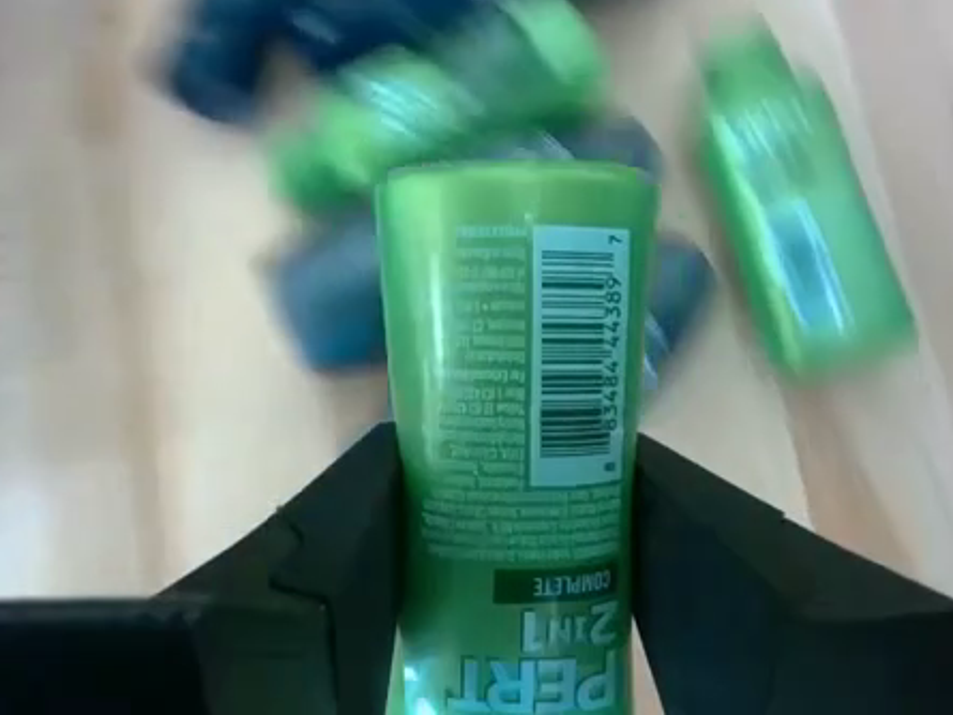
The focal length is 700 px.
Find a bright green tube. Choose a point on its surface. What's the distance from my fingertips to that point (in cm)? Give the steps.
Where the fingertips would meet: pixel (509, 457), depth ≈ 11.0 cm
Bright green tube: pixel (517, 311), depth ≈ 7.8 cm
Ahead = object depth - fingertip depth = 7.8 - 11.0 = -3.2 cm
Right of the fingertips ≈ -0.2 cm
Down from the fingertips ≈ -2.2 cm
Total distance = √(ahead² + right² + down²) = √((-3.2)² + (-0.2)² + (-2.2)²) = 3.9 cm
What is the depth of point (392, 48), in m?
0.20
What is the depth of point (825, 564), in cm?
6.4
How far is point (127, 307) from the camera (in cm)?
21.0
